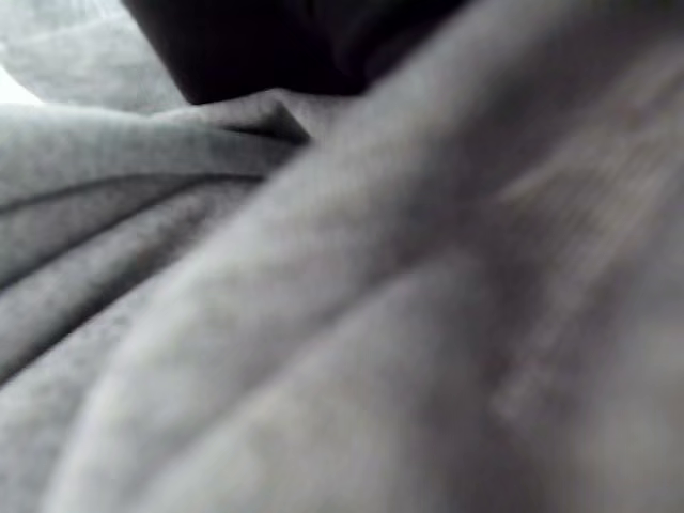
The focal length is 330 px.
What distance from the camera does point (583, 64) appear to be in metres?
0.05

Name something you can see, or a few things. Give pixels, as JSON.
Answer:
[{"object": "cloth", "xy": [322, 322]}]

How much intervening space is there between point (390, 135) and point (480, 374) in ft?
0.13

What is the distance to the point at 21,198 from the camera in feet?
0.18

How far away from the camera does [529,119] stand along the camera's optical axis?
50 millimetres

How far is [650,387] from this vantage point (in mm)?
39

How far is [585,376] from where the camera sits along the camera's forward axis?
0.04m

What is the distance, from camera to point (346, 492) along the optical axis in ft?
0.12

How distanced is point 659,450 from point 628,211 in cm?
3.0

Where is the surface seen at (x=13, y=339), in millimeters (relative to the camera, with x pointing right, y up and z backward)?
(-52, -10, -51)

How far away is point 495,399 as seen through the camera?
4.5 cm

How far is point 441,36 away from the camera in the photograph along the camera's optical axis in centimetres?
5.1

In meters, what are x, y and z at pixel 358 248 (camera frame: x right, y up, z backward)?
(0.001, 0.005, -0.056)

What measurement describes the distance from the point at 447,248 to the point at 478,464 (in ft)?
0.10

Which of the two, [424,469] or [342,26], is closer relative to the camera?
[424,469]

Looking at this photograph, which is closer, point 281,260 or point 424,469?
point 424,469

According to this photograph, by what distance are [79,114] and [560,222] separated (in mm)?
85
